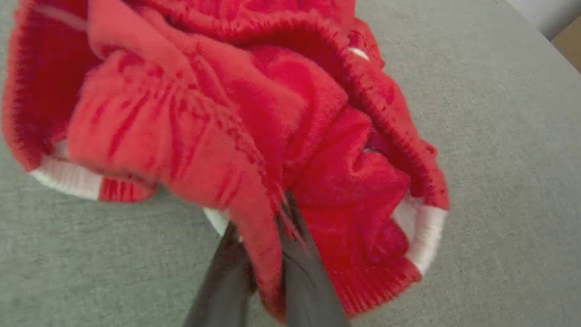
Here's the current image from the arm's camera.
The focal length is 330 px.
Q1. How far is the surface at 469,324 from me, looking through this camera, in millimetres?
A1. 157 mm

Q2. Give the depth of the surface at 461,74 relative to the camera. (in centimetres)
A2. 26.1 cm

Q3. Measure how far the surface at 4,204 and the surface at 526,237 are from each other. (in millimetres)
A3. 256 mm

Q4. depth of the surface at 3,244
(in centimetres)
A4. 10.0 cm

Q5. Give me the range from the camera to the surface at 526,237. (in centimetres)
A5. 19.8 cm

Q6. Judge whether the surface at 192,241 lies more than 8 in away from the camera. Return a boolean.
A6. false

